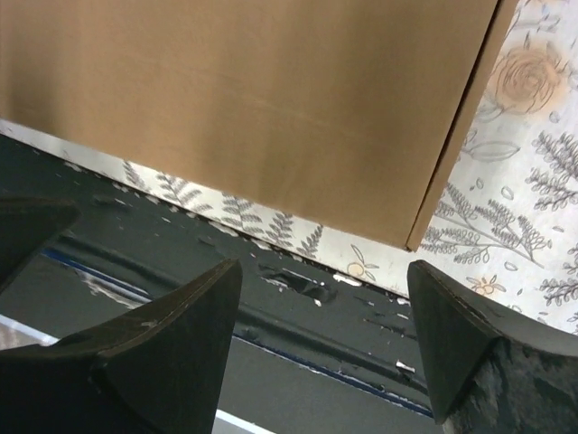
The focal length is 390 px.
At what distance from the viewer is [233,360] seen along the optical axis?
0.236 meters

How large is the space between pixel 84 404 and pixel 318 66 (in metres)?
0.125

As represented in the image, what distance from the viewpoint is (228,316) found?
5.34 inches

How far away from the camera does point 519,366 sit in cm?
6.1

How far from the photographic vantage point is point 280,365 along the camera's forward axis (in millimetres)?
229

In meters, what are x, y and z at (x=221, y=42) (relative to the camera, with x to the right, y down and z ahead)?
(-0.025, -0.066, 0.151)

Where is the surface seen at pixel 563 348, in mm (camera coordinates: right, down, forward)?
(47, 23, 63)

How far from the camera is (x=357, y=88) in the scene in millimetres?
142

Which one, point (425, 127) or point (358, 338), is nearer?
point (425, 127)

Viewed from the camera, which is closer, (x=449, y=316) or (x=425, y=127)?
(x=449, y=316)

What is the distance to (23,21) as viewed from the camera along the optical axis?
6.75 inches

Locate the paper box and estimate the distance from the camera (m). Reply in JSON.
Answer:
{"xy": [247, 99], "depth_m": 0.155}

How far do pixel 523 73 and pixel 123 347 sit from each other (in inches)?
6.81

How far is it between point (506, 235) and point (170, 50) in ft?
0.548

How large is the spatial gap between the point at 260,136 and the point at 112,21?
74 mm

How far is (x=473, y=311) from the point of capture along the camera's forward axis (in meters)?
0.089

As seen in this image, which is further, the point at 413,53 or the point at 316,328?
the point at 316,328

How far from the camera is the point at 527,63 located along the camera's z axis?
15.3 centimetres
